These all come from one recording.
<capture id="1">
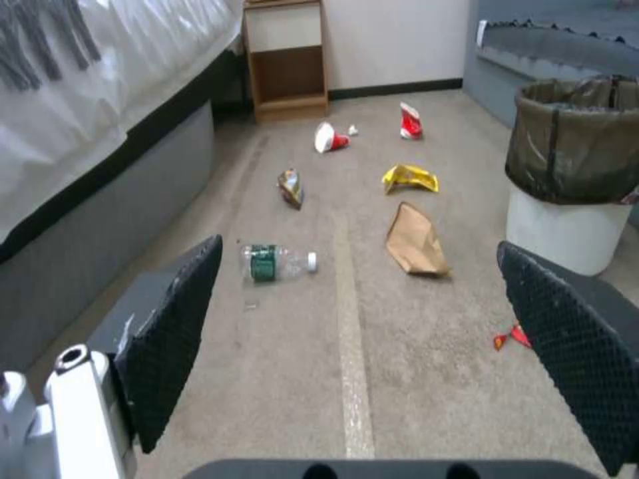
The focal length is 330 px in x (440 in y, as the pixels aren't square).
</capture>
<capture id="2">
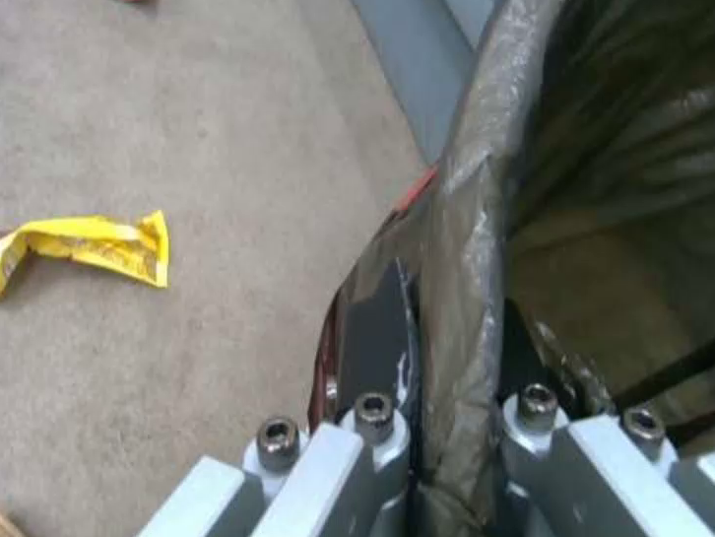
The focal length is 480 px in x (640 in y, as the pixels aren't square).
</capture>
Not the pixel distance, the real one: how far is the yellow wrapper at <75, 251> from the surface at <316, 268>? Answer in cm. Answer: 25.8
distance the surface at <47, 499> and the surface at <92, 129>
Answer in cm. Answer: 34.3
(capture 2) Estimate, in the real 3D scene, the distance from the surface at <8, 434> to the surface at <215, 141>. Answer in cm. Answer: 35.3
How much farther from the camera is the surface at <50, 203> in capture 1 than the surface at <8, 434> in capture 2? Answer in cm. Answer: 15.4
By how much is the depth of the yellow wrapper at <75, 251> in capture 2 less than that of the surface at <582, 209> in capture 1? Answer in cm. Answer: 10.5
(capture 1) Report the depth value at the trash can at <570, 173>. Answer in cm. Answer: 55.7
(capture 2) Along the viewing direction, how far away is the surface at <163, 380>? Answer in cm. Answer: 46.1
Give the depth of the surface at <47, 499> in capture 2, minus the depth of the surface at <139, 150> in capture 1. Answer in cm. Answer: -43.3
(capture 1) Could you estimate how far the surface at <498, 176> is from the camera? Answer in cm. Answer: 101.4
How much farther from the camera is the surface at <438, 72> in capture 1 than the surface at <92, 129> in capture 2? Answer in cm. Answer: 129.8
